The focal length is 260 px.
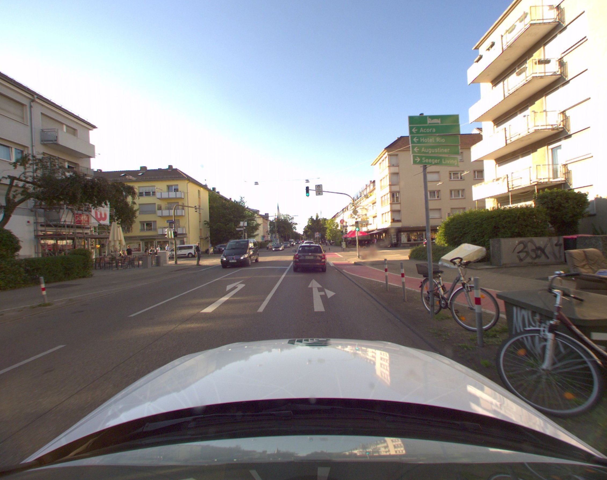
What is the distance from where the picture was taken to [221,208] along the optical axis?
155 feet

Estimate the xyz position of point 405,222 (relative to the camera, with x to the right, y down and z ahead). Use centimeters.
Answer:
(1524, -255, 3872)

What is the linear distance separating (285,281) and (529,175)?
1658 centimetres

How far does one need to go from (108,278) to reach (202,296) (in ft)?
29.5

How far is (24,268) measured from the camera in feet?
34.9

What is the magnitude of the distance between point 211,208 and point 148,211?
12.8m

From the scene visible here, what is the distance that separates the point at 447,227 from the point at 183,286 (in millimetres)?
15852

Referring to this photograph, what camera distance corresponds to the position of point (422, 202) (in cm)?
3871

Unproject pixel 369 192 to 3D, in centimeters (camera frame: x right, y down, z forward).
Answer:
(1412, -1009, 5582)

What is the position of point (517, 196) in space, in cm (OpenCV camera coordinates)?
(1384, -281, 1673)

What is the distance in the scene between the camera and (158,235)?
41.3 meters

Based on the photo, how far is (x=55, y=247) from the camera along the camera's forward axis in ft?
73.1

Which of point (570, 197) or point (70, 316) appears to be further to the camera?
point (570, 197)

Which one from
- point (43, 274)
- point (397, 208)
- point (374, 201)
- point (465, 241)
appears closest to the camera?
point (43, 274)

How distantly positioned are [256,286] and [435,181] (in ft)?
124

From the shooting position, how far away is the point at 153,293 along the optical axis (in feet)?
28.6

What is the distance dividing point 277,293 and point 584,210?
14.1 m

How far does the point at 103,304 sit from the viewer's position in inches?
293

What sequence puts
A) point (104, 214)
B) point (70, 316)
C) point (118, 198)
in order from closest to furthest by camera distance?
1. point (70, 316)
2. point (118, 198)
3. point (104, 214)

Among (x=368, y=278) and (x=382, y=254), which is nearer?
(x=368, y=278)

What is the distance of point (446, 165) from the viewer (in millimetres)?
5172

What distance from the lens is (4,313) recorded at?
685cm

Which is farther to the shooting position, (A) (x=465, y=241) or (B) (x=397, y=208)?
(B) (x=397, y=208)
